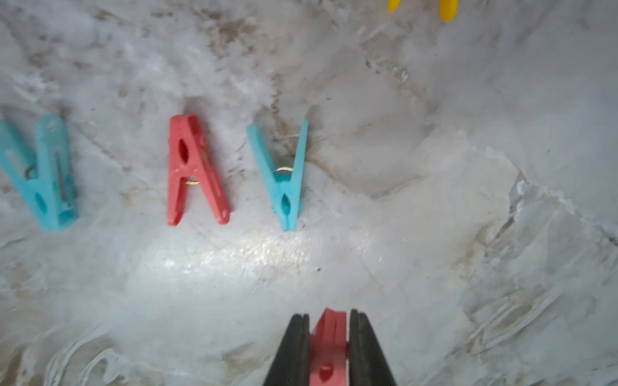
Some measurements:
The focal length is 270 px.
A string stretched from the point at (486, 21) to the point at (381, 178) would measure 8.9 cm.
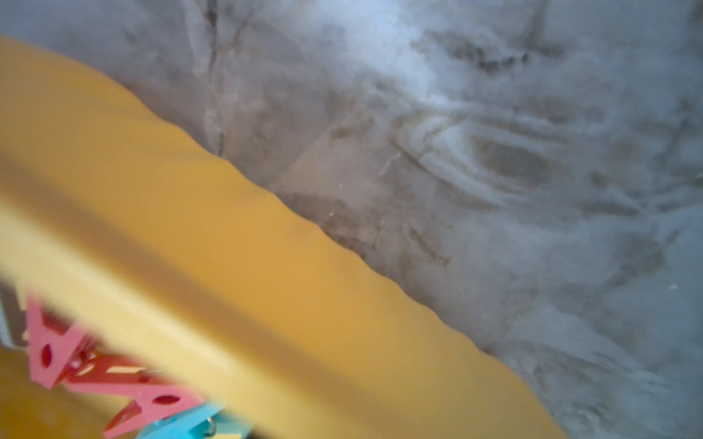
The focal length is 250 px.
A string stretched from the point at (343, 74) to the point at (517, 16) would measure 4.9 cm.
